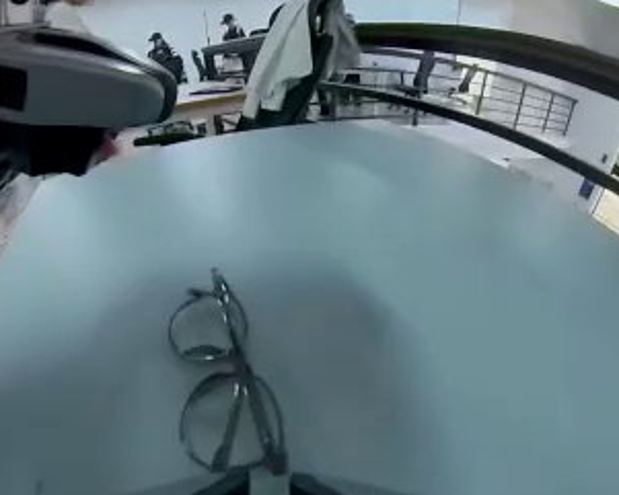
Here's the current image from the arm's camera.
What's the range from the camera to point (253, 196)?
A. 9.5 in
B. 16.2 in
B
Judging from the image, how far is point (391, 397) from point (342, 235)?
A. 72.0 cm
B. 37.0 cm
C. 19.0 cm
C
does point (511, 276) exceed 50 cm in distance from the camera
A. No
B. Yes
A
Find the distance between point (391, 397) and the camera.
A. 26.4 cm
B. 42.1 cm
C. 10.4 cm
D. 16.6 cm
D
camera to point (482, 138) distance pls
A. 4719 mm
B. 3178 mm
A
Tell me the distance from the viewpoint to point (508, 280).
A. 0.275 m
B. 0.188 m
A
